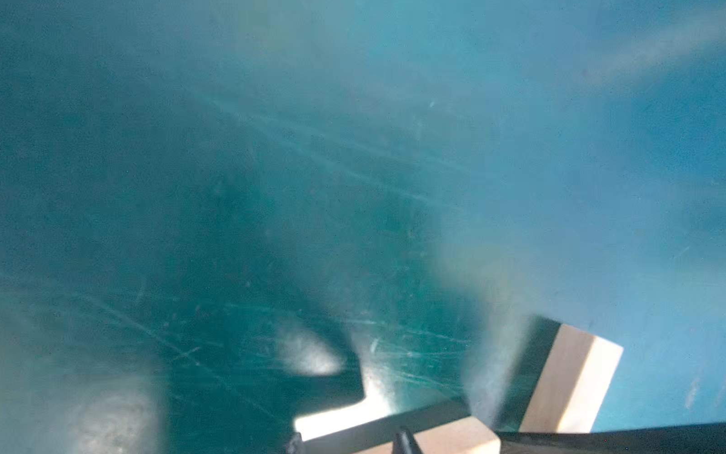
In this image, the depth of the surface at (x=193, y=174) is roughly 7.4 cm.
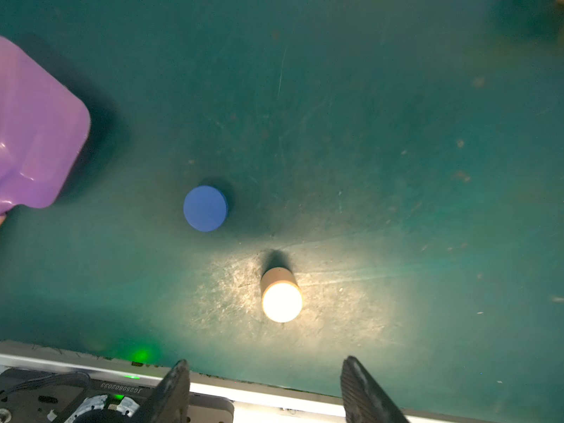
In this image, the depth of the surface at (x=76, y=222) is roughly 16.5 cm.
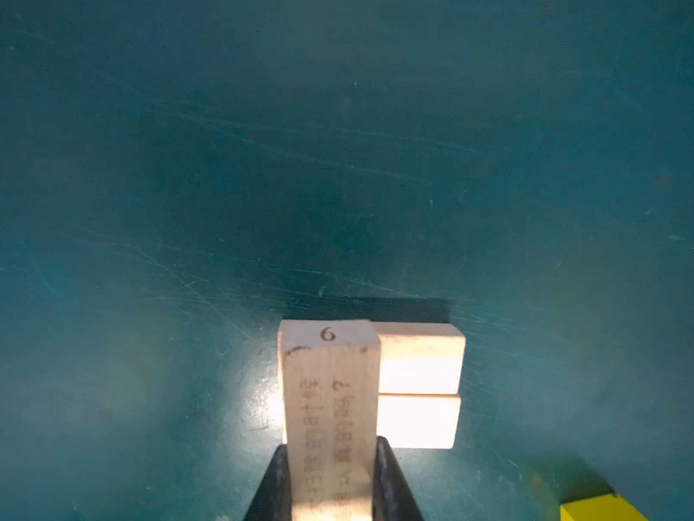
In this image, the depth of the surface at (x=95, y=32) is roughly 10.2 cm.
